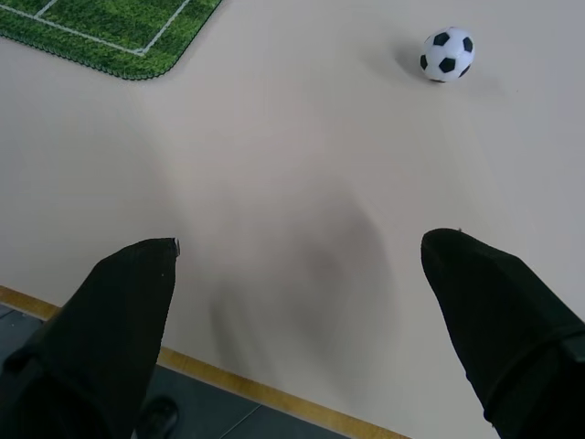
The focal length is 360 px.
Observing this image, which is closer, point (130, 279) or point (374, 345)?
point (130, 279)

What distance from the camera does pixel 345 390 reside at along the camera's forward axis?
109 mm

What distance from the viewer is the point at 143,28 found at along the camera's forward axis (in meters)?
0.167

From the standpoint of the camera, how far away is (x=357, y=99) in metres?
0.163

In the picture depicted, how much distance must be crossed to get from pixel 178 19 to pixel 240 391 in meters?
0.166

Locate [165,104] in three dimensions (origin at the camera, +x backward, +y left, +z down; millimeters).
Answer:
(-149, 50, -47)

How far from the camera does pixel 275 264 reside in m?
0.124

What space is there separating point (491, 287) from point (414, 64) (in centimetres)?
14.2

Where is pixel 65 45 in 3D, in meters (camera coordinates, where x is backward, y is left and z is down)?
(-0.157, 0.098, -0.076)

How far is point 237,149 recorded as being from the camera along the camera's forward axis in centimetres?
14.3

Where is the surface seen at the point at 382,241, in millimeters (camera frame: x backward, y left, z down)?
(-130, -34, 8)

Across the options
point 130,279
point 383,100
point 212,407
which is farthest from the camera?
point 383,100

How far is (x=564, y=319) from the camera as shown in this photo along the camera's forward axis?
0.060 meters

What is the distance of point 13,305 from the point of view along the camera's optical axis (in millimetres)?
109

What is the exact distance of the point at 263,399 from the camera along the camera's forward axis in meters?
0.107

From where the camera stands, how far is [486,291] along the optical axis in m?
0.071

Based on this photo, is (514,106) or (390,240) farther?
(514,106)

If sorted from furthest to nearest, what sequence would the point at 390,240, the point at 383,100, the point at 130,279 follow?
1. the point at 383,100
2. the point at 390,240
3. the point at 130,279

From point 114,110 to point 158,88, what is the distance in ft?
0.068

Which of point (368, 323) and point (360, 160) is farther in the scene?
point (360, 160)

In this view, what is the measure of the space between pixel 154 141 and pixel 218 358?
0.086 metres

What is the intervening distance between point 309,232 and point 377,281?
0.029 meters

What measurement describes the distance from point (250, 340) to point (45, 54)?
0.151 meters
